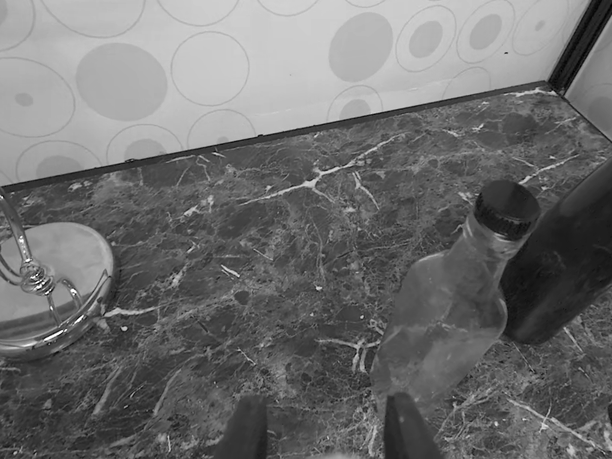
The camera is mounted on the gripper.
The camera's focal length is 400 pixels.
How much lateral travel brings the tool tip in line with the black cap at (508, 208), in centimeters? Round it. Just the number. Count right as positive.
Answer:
9
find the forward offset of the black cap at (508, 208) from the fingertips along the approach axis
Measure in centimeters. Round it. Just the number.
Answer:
10
